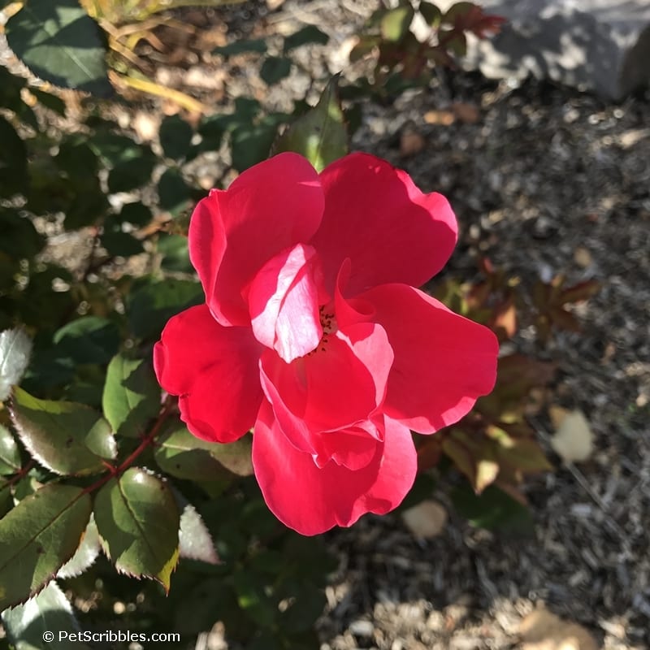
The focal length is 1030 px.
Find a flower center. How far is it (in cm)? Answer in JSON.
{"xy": [326, 327], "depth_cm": 22.8}
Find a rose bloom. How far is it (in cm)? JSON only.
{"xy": [322, 335], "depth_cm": 22.1}
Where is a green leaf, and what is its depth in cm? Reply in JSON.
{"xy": [140, 524], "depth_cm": 22.3}
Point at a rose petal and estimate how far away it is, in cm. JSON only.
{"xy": [251, 227], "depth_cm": 21.2}
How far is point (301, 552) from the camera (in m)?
0.334
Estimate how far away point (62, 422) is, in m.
0.234
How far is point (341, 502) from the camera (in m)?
0.216
